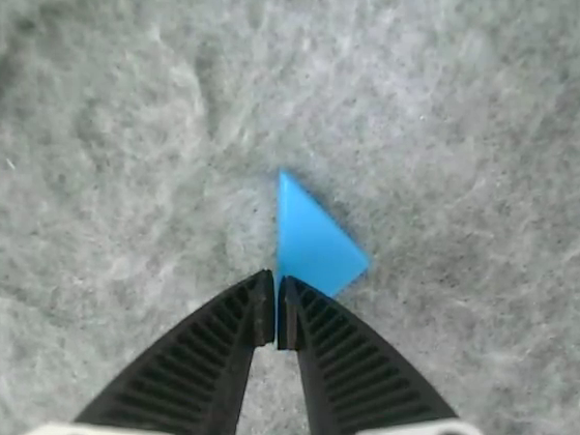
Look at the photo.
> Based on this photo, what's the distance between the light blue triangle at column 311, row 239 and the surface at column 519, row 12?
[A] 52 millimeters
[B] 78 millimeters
B
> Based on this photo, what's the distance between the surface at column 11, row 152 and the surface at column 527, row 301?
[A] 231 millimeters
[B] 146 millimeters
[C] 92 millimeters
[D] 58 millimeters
B
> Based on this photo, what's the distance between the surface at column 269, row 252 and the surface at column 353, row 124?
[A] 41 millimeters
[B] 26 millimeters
A
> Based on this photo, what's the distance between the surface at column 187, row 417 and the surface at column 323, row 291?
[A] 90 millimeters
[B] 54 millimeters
B
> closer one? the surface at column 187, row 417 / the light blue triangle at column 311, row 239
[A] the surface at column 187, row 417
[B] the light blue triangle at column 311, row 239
A
